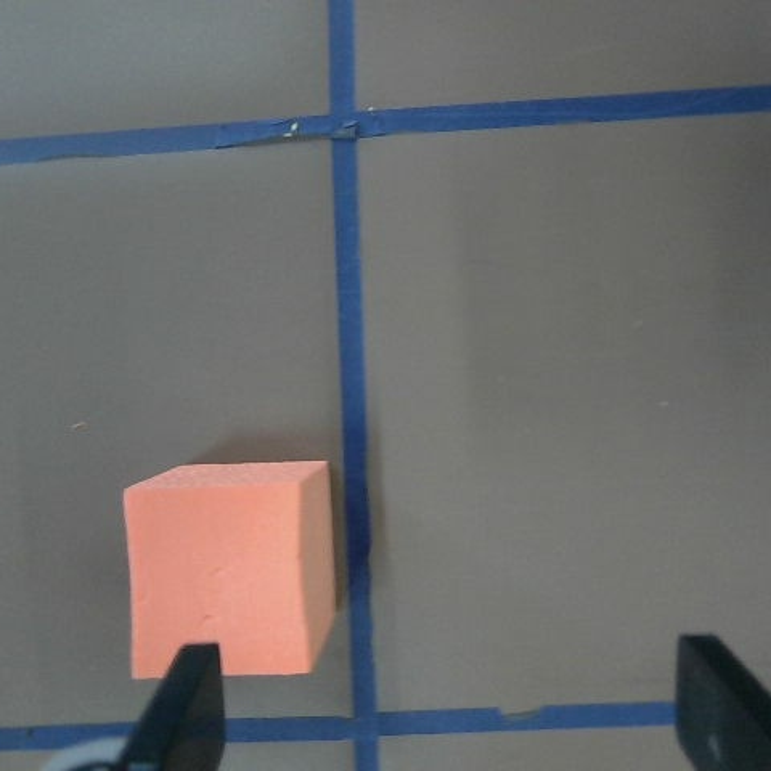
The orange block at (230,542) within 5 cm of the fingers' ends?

No

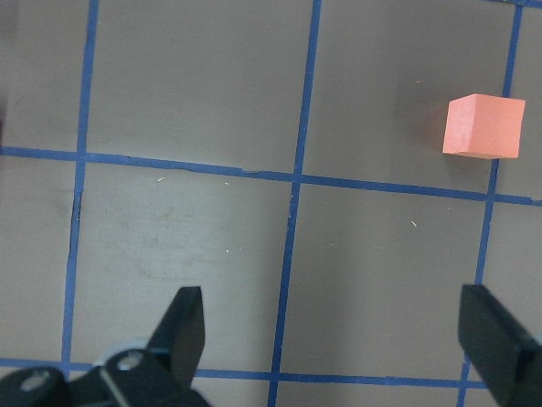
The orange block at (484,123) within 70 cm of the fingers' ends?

Yes

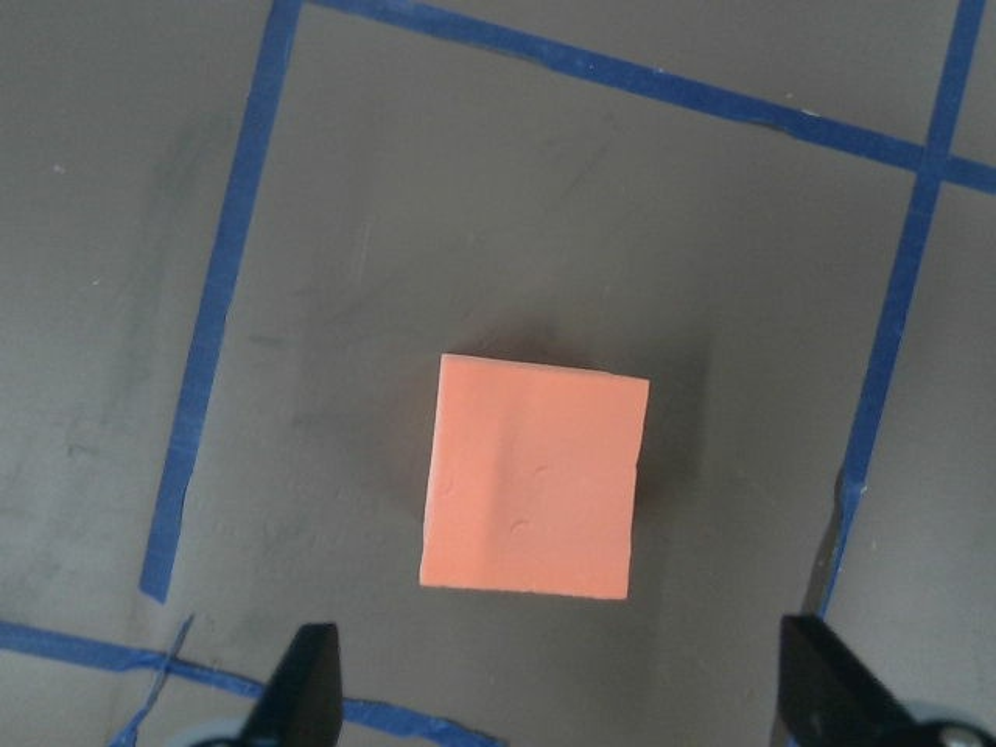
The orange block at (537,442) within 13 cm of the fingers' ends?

Yes

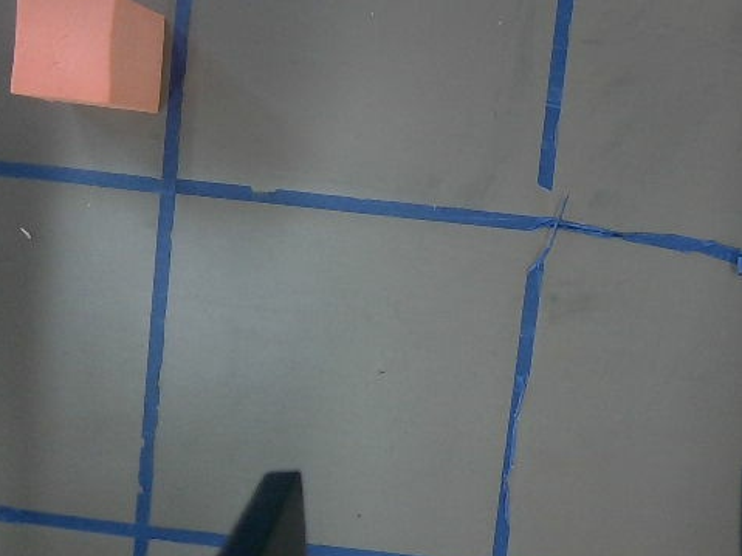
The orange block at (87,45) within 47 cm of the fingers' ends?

Yes

